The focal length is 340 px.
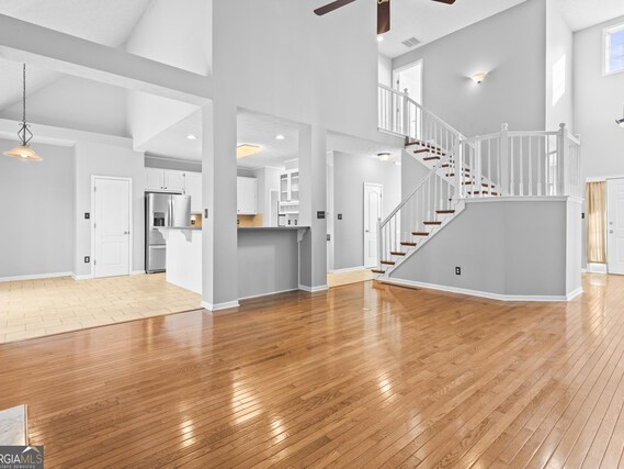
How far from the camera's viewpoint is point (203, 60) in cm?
448

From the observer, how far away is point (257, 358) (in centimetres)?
289

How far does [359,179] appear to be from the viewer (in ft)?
26.8

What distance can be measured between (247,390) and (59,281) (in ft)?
20.5

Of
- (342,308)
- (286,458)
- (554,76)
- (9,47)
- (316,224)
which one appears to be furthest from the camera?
(554,76)

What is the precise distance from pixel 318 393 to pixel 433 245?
4047mm

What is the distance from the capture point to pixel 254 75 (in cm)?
472

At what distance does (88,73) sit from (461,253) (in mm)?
5299

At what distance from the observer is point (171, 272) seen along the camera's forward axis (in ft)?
21.2

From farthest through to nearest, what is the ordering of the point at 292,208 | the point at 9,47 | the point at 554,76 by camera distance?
the point at 292,208
the point at 554,76
the point at 9,47

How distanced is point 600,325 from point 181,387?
426 cm

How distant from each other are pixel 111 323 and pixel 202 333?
3.92ft

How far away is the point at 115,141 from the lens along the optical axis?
24.1ft

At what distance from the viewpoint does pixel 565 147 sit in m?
4.70

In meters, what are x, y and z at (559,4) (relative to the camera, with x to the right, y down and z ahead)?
(4.98, -4.60, 6.73)

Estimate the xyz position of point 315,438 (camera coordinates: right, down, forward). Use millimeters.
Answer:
(19, 1050, 1774)

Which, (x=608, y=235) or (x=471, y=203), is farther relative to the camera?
(x=608, y=235)

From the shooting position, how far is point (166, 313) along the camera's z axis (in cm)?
438

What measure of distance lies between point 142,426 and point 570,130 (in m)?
9.60

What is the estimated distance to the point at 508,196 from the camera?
4839 millimetres

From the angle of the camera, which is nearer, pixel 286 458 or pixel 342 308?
pixel 286 458

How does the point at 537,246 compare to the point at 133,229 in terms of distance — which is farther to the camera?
the point at 133,229

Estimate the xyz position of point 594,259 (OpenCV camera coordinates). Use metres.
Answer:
(6.43, 0.57, 7.59)
